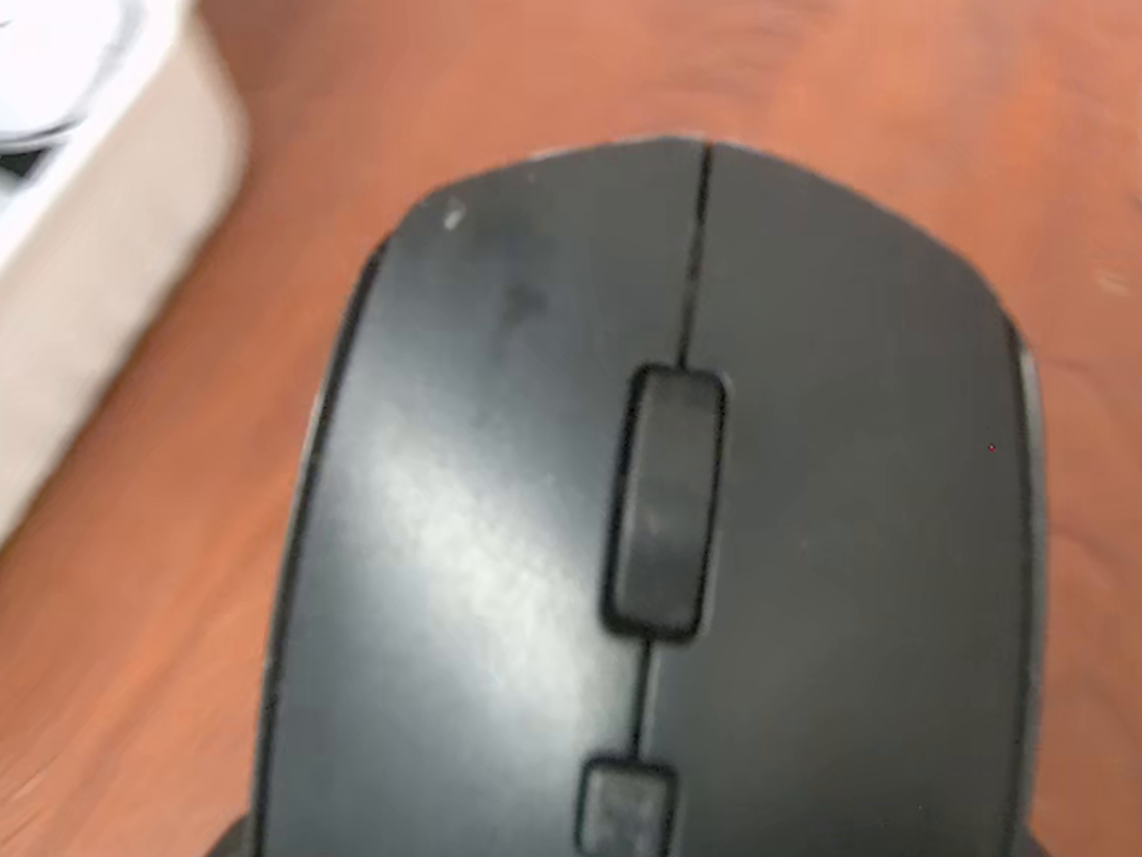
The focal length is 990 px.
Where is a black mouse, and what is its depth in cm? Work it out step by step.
Pixel: (651, 696)
Edges: (269, 671), (1035, 671)
Apparent size = 1035 - 269 = 766 px
True size: about 5.4 cm
Depth = focal length * true size / apparent size = 990 * 5.4 / 766 = 7.0 cm
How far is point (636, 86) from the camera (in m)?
0.30
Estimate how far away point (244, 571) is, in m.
0.25
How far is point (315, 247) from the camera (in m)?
0.29
